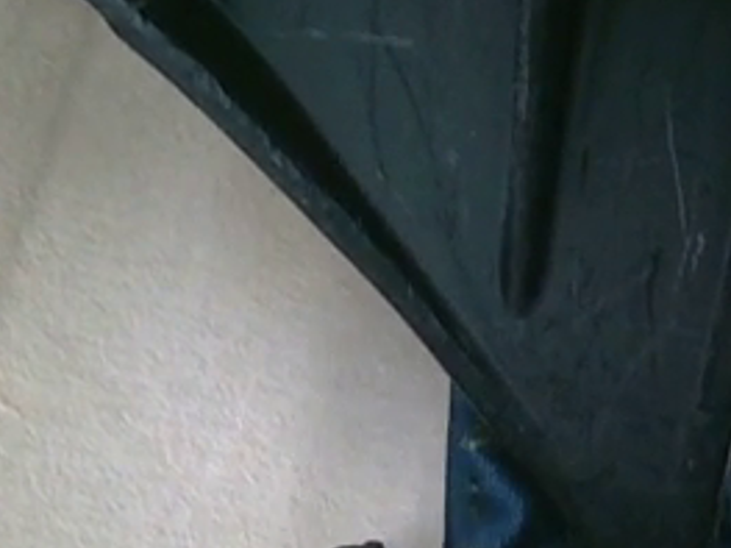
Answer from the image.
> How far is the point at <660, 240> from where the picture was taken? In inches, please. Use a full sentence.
From the viewpoint of this photo, the point at <660, 240> is 3.8 inches away.
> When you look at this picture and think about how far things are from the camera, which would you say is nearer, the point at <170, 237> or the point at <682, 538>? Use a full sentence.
Of the point at <170, 237> and the point at <682, 538>, the camera is closer to the point at <682, 538>.
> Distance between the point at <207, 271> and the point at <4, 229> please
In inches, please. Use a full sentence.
The actual distance between the point at <207, 271> and the point at <4, 229> is close to 1.1 inches.
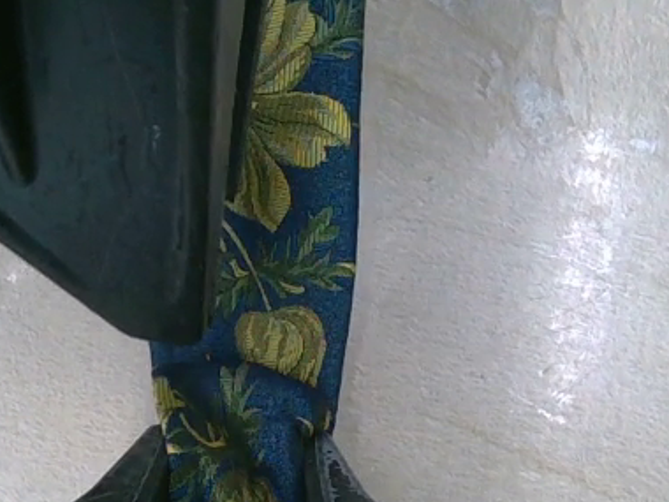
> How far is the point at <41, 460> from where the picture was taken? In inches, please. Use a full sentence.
From the viewpoint of this photo, the point at <41, 460> is 6.0 inches away.
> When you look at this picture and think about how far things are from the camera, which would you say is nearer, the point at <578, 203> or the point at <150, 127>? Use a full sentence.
Of the point at <578, 203> and the point at <150, 127>, the camera is closer to the point at <150, 127>.
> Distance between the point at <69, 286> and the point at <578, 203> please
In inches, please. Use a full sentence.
The actual distance between the point at <69, 286> and the point at <578, 203> is close to 4.2 inches.
